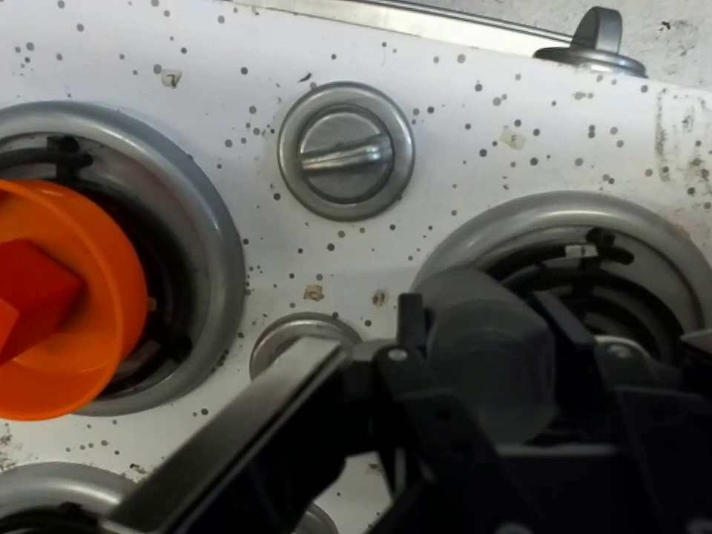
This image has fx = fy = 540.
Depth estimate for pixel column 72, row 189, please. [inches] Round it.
8

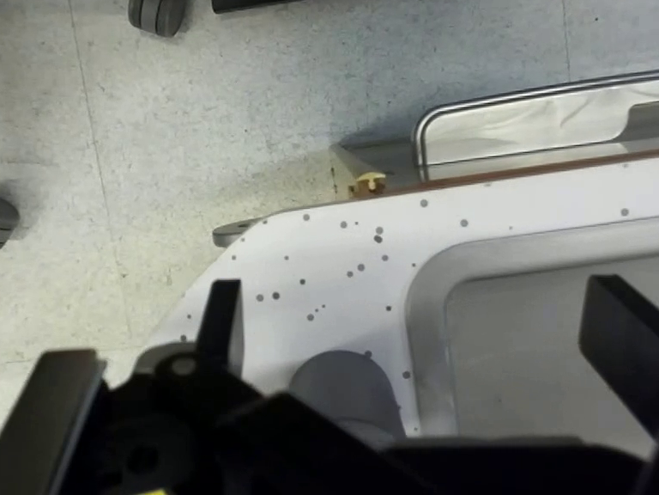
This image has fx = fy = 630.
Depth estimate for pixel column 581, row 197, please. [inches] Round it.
10

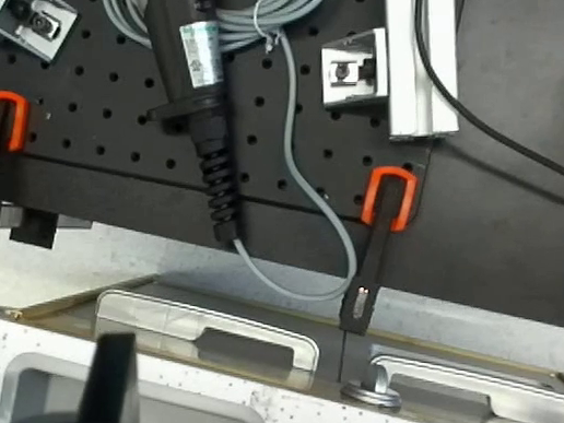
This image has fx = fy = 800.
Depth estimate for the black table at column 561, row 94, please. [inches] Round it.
20

